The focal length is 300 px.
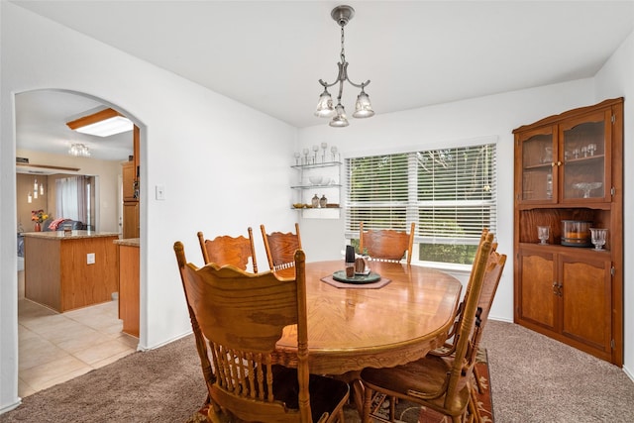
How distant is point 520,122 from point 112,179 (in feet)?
26.7

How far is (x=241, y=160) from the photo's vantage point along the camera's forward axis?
12.0 ft

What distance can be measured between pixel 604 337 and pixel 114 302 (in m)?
5.30

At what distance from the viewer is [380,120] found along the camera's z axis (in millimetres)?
4027

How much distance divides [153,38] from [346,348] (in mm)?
2547

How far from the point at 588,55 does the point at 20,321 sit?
6154 millimetres

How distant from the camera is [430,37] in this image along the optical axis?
2.23 m

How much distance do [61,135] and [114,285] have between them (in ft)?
9.02

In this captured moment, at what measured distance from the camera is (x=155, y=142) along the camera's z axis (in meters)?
2.67

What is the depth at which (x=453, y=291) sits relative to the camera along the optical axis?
1699 millimetres

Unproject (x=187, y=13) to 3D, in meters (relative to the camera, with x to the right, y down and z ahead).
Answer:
(-0.85, -1.31, 1.98)

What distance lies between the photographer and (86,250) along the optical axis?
3.83 metres

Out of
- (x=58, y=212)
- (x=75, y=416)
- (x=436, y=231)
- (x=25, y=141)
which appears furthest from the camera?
(x=58, y=212)

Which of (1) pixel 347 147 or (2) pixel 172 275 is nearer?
(2) pixel 172 275

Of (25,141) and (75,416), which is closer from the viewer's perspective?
(75,416)

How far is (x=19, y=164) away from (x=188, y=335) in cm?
563

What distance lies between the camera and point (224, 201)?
342cm

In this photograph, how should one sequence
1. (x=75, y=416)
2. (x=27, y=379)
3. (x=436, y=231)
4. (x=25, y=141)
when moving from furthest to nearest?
(x=25, y=141)
(x=436, y=231)
(x=27, y=379)
(x=75, y=416)

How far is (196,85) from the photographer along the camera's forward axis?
3086 millimetres

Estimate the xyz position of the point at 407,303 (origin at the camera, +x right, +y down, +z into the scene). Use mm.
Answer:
(449, 456, 1482)

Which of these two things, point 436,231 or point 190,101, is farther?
point 436,231

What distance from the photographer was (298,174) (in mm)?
4727

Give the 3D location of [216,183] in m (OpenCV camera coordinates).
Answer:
(-1.12, -0.31, 3.32)
